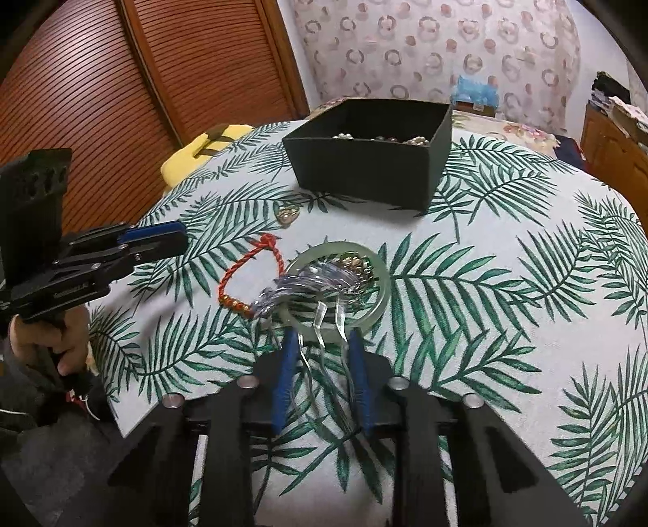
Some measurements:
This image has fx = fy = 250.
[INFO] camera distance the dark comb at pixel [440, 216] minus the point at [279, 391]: not in view
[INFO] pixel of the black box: [372, 170]
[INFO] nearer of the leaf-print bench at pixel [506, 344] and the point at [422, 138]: the leaf-print bench at pixel [506, 344]
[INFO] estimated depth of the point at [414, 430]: 2.2 inches
